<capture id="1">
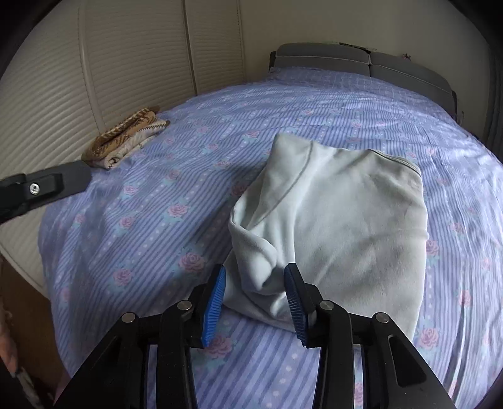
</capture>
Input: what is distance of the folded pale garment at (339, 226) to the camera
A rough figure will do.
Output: Around 141 mm
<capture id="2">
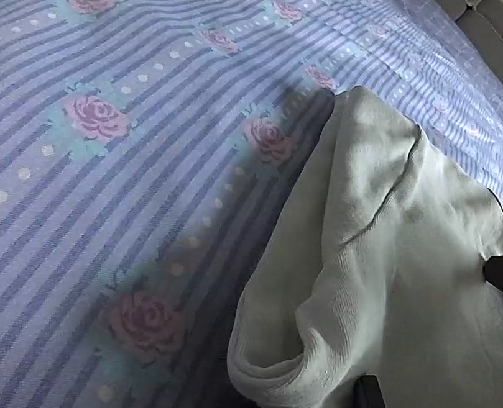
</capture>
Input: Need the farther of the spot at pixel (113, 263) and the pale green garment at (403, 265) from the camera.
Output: The pale green garment at (403, 265)
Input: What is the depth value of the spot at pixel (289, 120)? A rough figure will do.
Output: Around 172 mm
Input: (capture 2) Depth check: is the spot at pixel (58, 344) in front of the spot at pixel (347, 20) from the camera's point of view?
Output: Yes
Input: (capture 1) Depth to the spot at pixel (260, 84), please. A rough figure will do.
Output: Around 903 mm
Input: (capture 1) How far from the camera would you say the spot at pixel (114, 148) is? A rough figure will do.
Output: Around 333 mm
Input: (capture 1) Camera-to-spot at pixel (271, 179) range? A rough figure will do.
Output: Around 172 mm
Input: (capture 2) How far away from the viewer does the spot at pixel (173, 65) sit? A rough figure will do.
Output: Around 148 mm
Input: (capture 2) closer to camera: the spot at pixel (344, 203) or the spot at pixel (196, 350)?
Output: The spot at pixel (196, 350)
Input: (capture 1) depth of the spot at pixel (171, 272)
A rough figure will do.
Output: Around 145 mm
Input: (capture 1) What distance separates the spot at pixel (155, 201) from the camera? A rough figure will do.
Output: Around 207 mm
